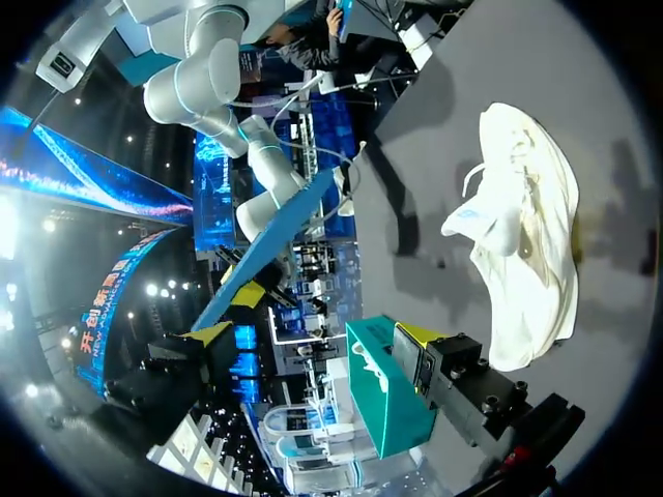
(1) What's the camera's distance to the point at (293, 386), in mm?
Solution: 5761 millimetres, roughly.
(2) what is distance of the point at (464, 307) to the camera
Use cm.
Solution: 32.5 centimetres.
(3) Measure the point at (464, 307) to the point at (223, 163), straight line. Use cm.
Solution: Straight line: 306.1 centimetres.
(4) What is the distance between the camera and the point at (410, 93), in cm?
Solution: Roughly 37.9 centimetres.
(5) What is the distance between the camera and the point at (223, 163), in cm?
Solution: Looks like 259.2 centimetres.
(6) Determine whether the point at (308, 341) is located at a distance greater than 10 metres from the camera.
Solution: no
